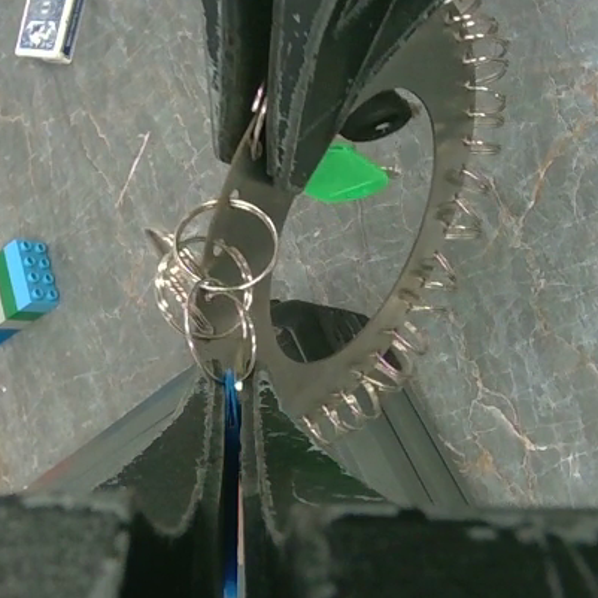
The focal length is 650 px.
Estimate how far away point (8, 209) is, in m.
0.641
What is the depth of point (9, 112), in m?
0.651
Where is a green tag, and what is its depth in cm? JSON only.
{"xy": [346, 179], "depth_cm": 18.1}
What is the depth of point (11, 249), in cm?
58.0
